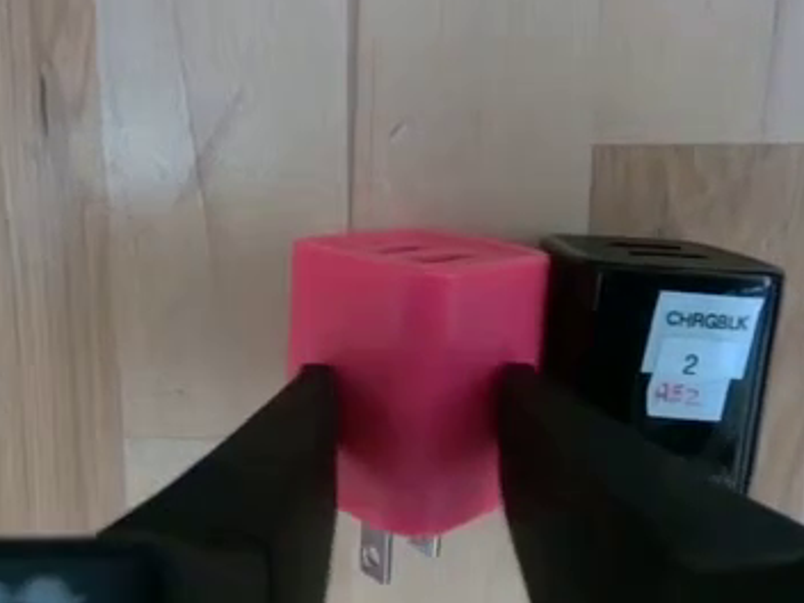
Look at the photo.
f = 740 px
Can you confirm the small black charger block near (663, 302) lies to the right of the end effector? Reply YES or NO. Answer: YES
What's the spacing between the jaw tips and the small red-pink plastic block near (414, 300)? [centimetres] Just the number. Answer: 2.3
